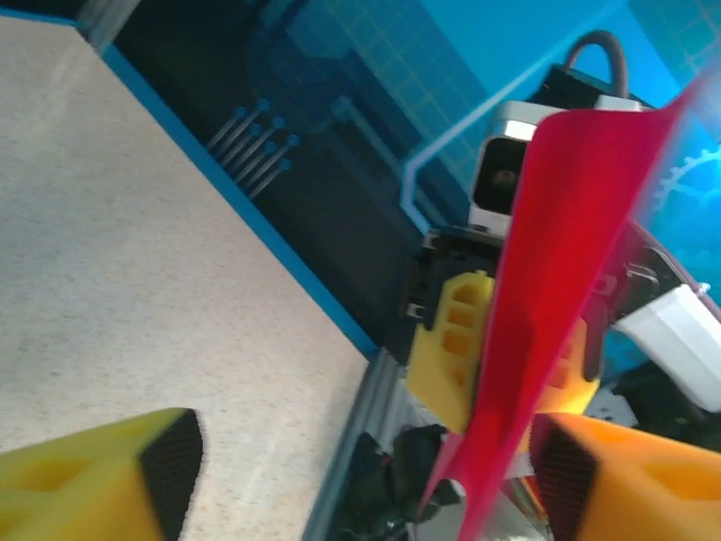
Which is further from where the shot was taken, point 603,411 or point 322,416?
point 322,416

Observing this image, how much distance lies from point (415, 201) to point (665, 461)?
0.669m

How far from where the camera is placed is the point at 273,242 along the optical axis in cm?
76.3

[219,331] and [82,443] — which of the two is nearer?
[82,443]

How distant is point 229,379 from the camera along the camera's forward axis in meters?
0.512

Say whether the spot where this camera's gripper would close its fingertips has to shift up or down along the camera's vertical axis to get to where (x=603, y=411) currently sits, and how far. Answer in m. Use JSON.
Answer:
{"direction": "down", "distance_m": 0.108}

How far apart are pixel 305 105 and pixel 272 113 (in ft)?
0.199

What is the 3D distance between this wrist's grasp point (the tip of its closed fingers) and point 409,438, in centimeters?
45.1

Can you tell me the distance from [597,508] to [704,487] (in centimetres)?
1.5

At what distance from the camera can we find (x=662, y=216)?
644 millimetres

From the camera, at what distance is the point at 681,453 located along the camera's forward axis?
0.069m

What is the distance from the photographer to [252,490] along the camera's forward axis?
454 mm

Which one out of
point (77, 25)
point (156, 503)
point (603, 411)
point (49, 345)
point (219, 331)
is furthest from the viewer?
point (77, 25)

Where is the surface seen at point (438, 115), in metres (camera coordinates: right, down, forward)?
(0.119, -0.234, 0.664)

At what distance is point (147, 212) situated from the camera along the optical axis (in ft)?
1.849

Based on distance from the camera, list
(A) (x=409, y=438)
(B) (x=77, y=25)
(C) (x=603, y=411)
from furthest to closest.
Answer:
(B) (x=77, y=25)
(A) (x=409, y=438)
(C) (x=603, y=411)

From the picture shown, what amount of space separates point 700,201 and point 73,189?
32.56 inches

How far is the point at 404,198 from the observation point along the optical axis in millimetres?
723

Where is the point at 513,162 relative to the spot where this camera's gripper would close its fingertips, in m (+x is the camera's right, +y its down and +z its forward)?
(0.057, -0.075, 0.074)

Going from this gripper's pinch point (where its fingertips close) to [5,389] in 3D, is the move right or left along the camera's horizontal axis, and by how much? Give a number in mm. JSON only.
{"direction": "left", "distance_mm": 279}

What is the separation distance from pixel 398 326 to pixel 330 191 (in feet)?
0.904

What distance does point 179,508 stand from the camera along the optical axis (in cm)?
8.1

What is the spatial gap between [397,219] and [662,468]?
682 mm

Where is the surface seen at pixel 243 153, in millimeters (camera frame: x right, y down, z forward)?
(-202, -201, 757)

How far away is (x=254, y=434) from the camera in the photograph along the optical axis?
0.495 m

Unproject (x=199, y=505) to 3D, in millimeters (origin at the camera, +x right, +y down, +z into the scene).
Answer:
(-149, 219, 404)

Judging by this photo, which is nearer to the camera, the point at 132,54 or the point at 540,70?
the point at 540,70
